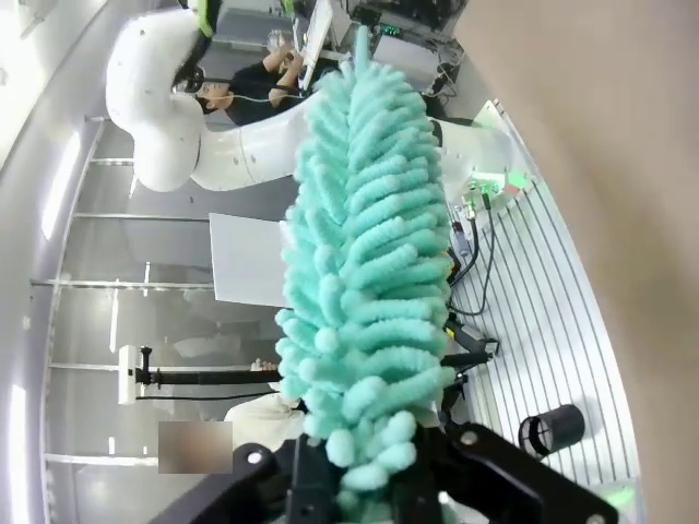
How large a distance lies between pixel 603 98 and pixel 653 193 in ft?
0.481

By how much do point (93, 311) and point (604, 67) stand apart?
2.909 metres

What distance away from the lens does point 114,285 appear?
2.467m

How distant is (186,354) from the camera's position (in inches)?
96.82

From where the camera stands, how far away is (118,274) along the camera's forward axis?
2542 mm

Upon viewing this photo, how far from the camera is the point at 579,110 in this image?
1.458 feet

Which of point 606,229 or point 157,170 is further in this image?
point 157,170

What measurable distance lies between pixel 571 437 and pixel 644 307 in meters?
0.305

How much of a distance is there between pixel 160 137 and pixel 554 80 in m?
0.579

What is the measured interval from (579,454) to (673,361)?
33.6 centimetres

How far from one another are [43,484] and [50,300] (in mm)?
1254

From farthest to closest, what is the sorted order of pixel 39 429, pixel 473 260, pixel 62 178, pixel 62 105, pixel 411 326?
pixel 62 178 → pixel 62 105 → pixel 39 429 → pixel 473 260 → pixel 411 326

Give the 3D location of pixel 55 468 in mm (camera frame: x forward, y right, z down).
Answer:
(1671, -1788, 1203)

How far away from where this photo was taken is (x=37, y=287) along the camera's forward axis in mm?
2154

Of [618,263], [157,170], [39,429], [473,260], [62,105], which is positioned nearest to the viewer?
[618,263]

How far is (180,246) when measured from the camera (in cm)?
287.5

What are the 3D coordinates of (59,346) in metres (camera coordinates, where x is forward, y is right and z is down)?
(2.076, -1.933, 0.506)

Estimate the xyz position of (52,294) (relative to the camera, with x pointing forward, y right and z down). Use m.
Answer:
(2.201, -2.086, 0.166)

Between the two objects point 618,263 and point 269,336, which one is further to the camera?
point 269,336

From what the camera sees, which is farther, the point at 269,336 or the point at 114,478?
the point at 269,336

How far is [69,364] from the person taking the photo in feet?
6.749

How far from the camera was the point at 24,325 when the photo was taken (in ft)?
6.494

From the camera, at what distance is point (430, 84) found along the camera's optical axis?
2.035 meters
